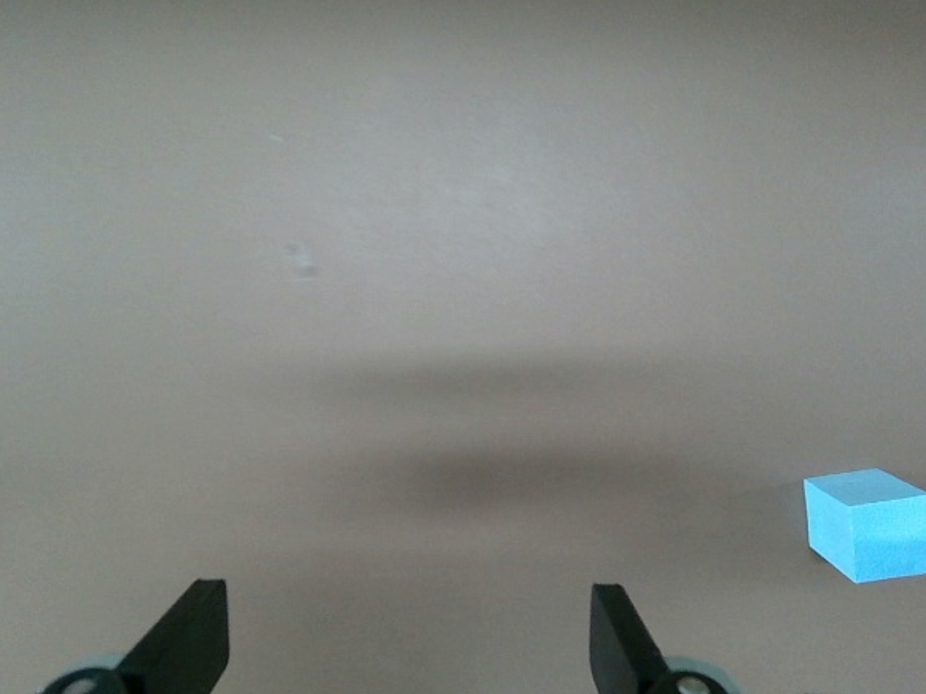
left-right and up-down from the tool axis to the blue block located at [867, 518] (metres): right by 0.312, then down by 0.075
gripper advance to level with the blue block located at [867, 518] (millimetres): 274
